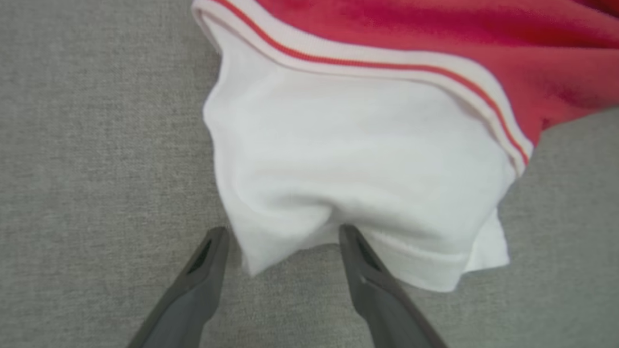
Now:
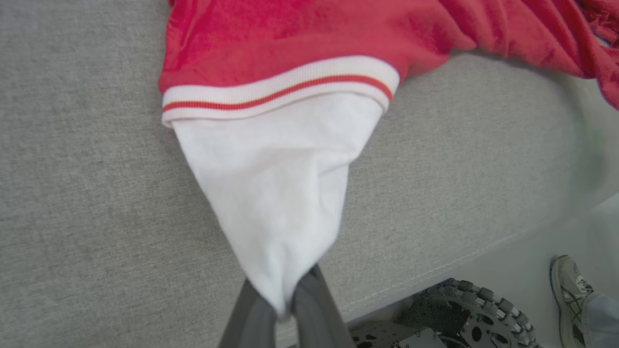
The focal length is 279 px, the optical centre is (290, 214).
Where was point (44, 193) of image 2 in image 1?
[188, 231]
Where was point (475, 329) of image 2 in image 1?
out of view
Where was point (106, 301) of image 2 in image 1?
out of view
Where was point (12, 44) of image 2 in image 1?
[179, 71]
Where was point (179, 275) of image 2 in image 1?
out of view
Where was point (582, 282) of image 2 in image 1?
out of view
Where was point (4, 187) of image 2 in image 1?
[150, 219]
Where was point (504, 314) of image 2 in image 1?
out of view
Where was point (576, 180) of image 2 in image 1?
out of view
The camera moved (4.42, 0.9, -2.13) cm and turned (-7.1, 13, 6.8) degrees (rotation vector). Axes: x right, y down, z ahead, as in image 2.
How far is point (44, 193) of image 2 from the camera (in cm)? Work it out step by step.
In image 1: (188, 231)
Lens distortion: too large to triangulate
Depth ≈ 11.7 cm
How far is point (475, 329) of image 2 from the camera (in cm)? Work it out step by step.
In image 1: out of view, so can't triangulate
Depth ≈ 44.1 cm
